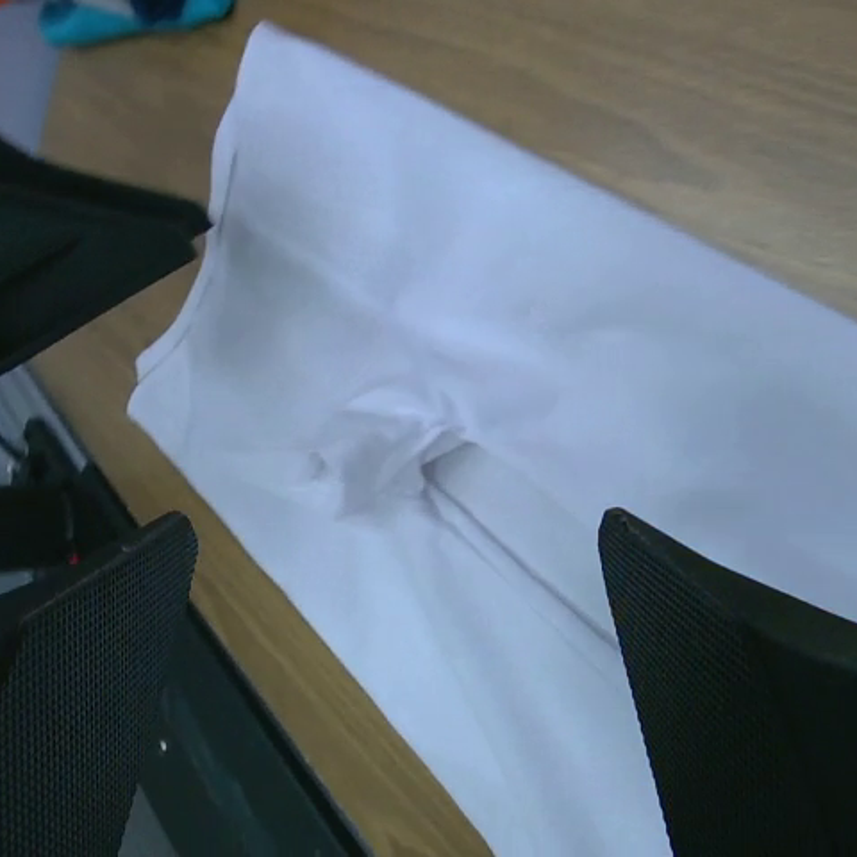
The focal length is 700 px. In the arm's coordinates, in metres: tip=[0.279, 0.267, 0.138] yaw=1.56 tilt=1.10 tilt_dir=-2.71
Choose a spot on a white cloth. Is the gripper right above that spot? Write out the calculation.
White cloth: at (418, 293)
Going straight down, the gripper lands at: (627, 505)
Gap right in the picture ≈ -0.088 m
Gap up in the picture ≈ 0.089 m
Picture right, in the arm's axes = (cos(yaw), sin(yaw)) = (cos(1.56), sin(1.56)) = (0.011, 1.000)
Picture up, in the arm's axes = (-sin(yaw), cos(yaw)) = (-1.000, 0.011)
Move = gap right × picture right + gap up × picture up = -0.088 × (0.011, 1.000) + 0.089 × (-1.000, 0.011) = (-0.090, -0.087) m
New position = tip + move = (0.279, 0.267) + (-0.090, -0.087) = (0.189, 0.180) m
Distance to move = √((-0.090)² + (-0.087)²) = 0.125 m
Lined up (within 0.02 m)? 0.125 ≥ 0.02, so no
